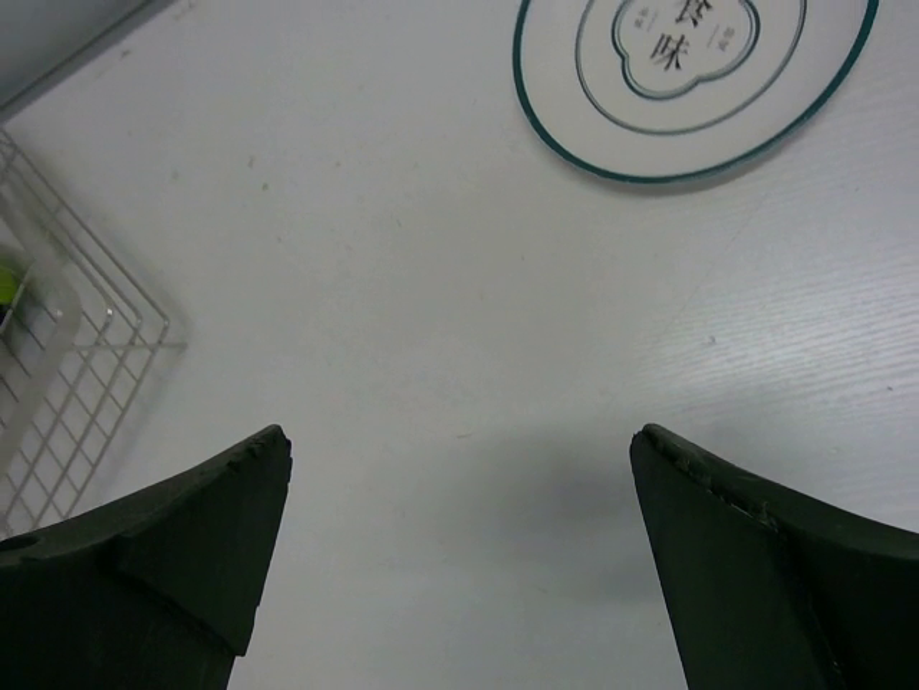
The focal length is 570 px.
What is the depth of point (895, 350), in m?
0.255
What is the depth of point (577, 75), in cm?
31.4
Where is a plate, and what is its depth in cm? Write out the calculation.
Position in the image: (639, 89)
Edge pixels: (517, 91), (833, 91)
Size in pixels = 833 - 517 = 316 px
Physical size ≈ 15.9 cm
Depth = focal length * physical size / size in pixels = 570 * 15.9 / 316 = 28.7 cm
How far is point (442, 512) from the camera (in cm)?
34.7
